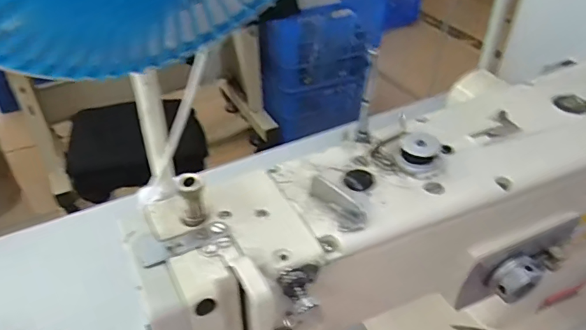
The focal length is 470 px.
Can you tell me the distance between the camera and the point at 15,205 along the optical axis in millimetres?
1688

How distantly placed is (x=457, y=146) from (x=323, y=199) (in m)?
0.115

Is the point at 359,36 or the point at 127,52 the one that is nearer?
the point at 127,52

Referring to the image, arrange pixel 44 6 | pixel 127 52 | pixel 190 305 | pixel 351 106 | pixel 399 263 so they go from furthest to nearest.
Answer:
1. pixel 351 106
2. pixel 399 263
3. pixel 190 305
4. pixel 127 52
5. pixel 44 6

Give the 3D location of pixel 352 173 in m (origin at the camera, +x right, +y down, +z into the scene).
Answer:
(0.040, 0.007, 0.334)

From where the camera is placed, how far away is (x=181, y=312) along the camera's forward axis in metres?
0.252

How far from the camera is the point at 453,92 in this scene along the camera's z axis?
1.867ft

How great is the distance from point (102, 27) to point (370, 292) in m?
0.297

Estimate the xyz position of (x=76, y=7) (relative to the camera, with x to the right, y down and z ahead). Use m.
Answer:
(-0.079, -0.057, 0.171)

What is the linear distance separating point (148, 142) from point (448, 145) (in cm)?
21.4

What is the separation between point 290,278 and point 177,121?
121mm

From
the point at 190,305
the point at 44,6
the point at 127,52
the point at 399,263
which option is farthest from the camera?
the point at 399,263

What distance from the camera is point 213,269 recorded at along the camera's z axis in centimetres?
26.4

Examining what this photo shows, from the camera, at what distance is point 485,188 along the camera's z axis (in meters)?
0.331

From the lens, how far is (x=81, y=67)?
0.613ft

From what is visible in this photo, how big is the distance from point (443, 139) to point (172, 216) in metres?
0.207

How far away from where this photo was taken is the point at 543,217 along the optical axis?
0.420 metres

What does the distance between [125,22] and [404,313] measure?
410 millimetres

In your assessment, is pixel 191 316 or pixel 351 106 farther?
pixel 351 106

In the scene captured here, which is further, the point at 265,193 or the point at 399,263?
the point at 399,263

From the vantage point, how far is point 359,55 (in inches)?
70.03

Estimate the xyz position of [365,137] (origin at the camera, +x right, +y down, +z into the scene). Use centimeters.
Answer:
(5.2, -1.9, 35.8)

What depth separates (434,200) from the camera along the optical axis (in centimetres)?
32.1
